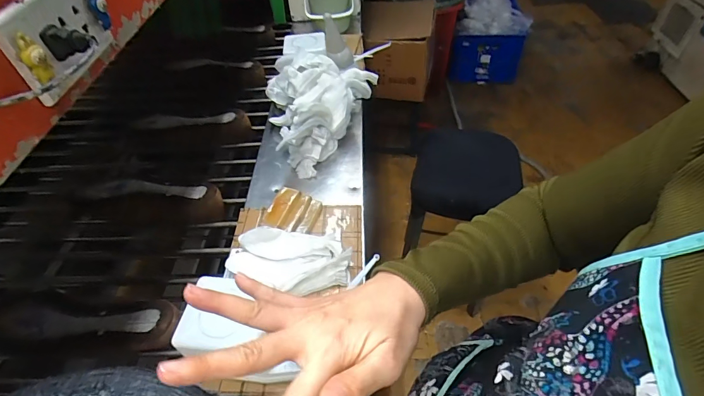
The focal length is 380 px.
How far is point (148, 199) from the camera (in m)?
0.724
